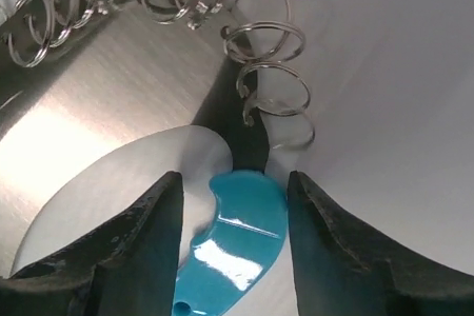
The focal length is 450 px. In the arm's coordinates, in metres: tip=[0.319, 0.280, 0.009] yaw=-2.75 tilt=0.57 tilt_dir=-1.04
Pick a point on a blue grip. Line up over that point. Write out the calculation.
Blue grip: at (236, 249)
Spot straight below the gripper: (233, 180)
Gap right in the image ~ 0.002 m
Gap up in the image ~ -0.024 m
Image right, in the arm's axes = (cos(yaw), sin(yaw)) = (cos(-2.75), sin(-2.75)) = (-0.924, -0.382)
Image up, in the arm's axes = (-sin(yaw), cos(yaw)) = (0.382, -0.924)
Move = gap right * image right + gap up * image up = 0.002 * (-0.924, -0.382) + (-0.024) * (0.382, -0.924) = (-0.011, 0.021) m
New position = tip + move = (0.319, 0.280) + (-0.011, 0.021) = (0.308, 0.301) m
Length of the move = sqrt((-0.011)**2 + 0.021**2) = 0.024 m
Already lined up (within 0.02 m)? 0.024 >= 0.02, so no
